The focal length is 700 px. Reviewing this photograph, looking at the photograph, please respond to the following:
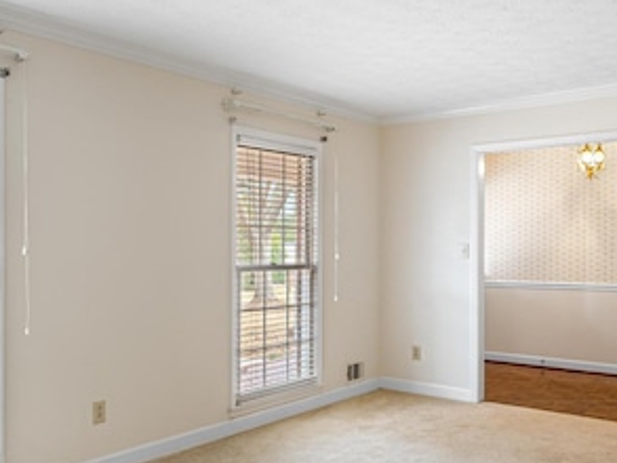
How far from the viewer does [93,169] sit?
3.68 metres

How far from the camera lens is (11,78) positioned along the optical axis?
10.9ft

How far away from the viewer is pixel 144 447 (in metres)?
3.94

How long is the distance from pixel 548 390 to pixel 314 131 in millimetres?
3087

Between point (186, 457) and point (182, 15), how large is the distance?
247cm

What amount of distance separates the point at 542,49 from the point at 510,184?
381cm

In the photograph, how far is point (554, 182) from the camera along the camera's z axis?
288 inches

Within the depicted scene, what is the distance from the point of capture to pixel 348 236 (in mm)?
5617

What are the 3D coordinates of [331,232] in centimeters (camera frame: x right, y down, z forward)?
(17, 1, 545)

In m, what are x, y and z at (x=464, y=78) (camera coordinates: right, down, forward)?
(1.01, -1.00, 4.61)

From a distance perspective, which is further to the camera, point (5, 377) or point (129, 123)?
point (129, 123)

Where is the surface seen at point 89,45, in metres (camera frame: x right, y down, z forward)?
(-1.16, -0.98, 3.64)

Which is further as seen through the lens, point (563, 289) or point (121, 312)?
point (563, 289)

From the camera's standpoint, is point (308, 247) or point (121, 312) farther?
point (308, 247)

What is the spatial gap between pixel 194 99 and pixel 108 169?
820mm

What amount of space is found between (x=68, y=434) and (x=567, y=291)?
5388 millimetres

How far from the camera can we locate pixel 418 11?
3304 millimetres

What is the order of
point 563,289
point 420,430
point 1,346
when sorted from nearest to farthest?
point 1,346 → point 420,430 → point 563,289

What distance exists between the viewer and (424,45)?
3847 mm

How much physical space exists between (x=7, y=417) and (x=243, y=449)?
148 cm

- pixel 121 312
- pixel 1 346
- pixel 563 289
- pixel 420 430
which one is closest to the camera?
pixel 1 346

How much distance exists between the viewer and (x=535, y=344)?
7.41 metres

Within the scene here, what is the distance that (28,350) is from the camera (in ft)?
11.0
